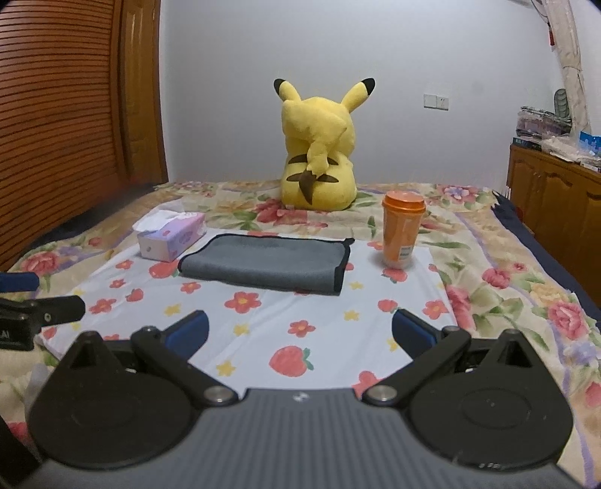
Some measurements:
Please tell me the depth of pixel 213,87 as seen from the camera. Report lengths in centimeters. 165.9 cm
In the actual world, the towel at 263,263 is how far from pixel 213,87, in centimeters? 173.7 cm
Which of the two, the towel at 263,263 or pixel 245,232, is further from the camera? pixel 245,232
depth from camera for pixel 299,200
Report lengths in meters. 0.827 m
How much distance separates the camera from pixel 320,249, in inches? 21.9 in
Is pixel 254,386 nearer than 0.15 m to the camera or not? no
